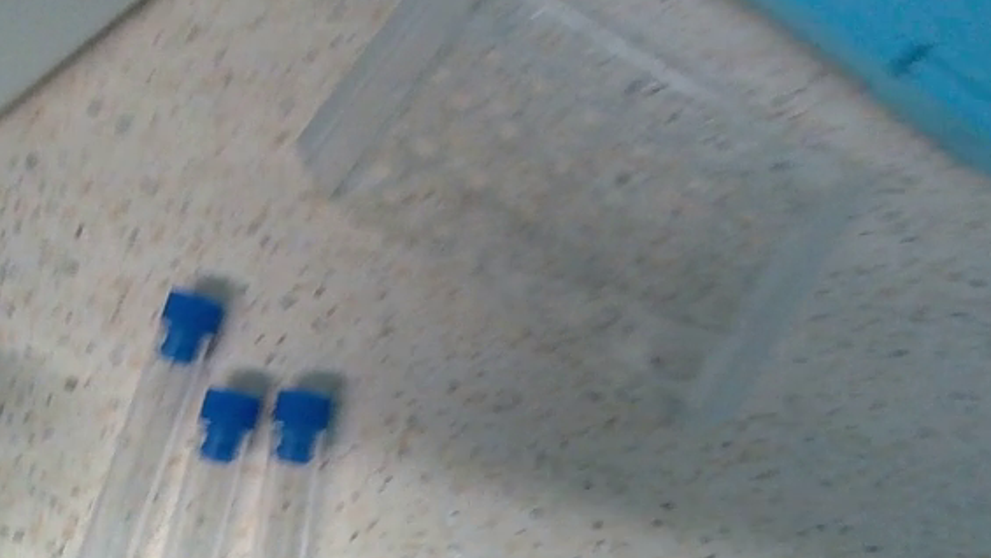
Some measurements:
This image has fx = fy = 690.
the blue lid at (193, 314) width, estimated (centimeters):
1.6
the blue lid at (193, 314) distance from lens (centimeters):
20.0
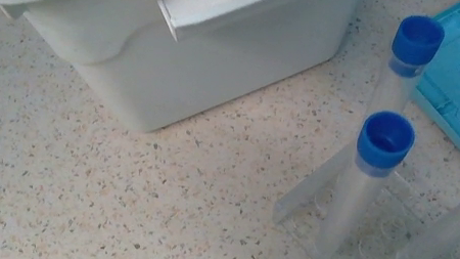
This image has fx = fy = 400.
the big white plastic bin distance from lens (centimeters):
17.8
